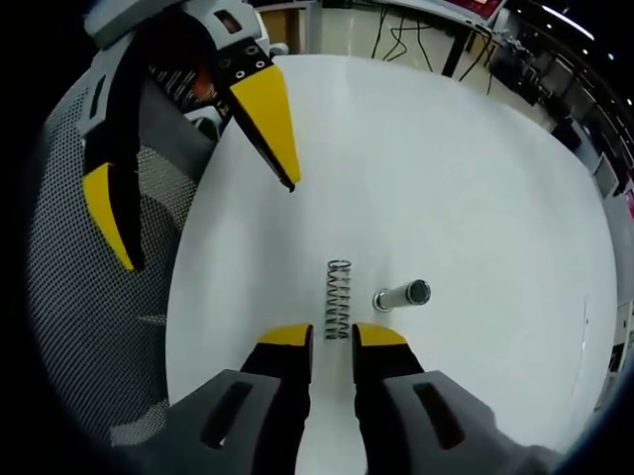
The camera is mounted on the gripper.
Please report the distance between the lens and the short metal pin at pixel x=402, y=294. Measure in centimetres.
8.7
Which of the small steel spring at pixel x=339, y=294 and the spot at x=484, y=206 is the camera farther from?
spot at x=484, y=206
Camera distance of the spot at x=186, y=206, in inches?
6.9
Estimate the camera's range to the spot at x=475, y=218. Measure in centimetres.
16.2
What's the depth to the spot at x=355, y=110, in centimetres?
21.3
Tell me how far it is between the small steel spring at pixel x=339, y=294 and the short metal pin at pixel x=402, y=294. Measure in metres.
0.056
